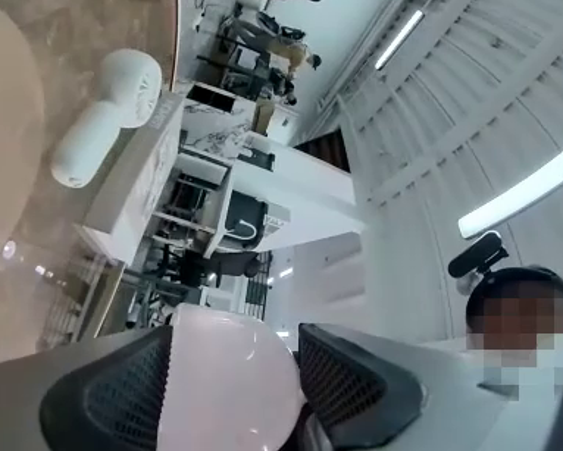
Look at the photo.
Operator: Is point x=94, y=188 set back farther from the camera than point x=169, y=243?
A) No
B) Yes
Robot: A) No
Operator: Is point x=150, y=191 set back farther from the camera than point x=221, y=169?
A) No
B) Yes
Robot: A) No
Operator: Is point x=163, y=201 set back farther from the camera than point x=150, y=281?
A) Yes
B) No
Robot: A) Yes
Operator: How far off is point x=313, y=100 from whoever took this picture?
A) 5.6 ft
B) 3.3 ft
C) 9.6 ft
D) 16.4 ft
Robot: D) 16.4 ft
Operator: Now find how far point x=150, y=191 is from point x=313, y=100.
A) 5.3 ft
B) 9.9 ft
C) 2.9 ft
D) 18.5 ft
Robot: D) 18.5 ft
